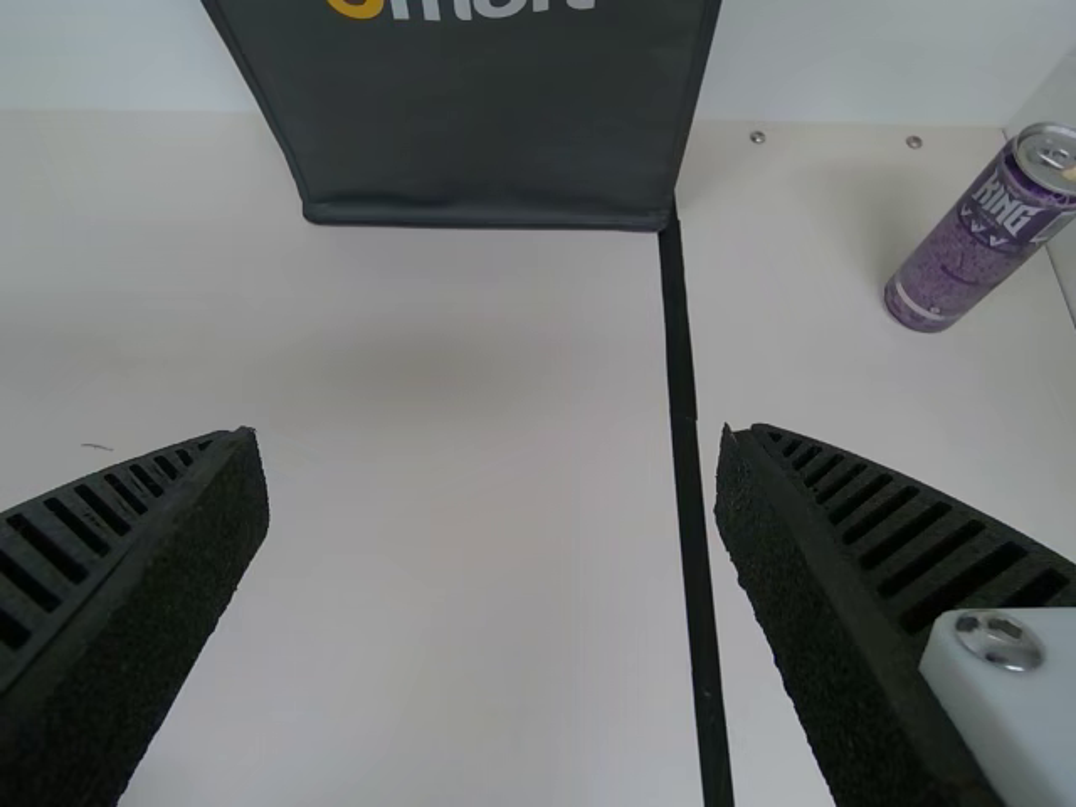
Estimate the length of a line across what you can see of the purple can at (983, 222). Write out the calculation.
Actual span ≈ 5.6 cm
Endpoints: (958, 201), (1028, 260)
Apparent span = √((1028 − 958)² + (260 − 201)²) = 92 px
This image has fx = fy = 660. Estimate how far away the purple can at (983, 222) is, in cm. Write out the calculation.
Distance = focal length × actual span ÷ apparent span = 660 × 5.6 ÷ 92 = 40.2 cm
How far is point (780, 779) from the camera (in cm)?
37.8
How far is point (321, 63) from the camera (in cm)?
40.4
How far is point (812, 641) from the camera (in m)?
0.079
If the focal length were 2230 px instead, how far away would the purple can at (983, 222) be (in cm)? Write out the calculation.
Distance = focal length × actual span ÷ apparent span = 2230 × 5.6 ÷ 92 = 135.7 cm
